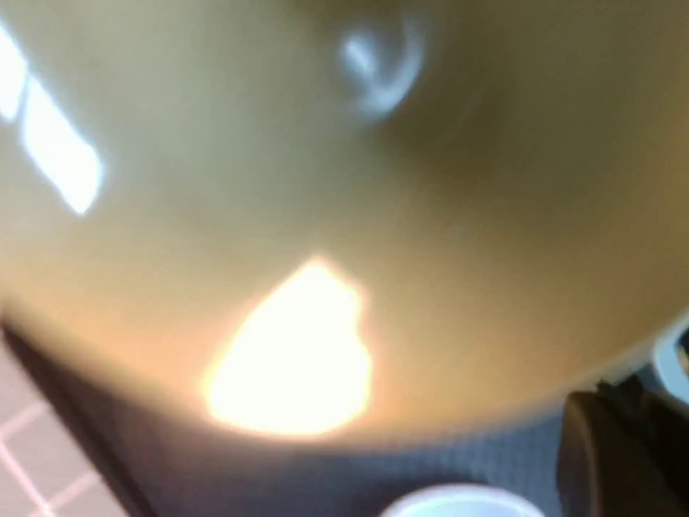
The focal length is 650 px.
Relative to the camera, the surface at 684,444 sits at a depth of 0.087m.
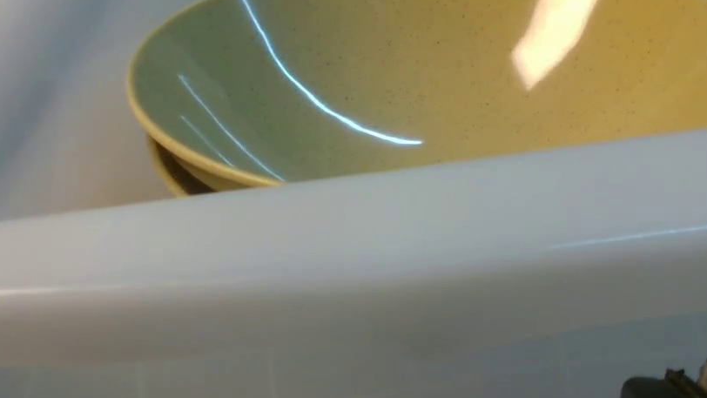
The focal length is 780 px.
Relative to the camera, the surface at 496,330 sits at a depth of 0.135m.
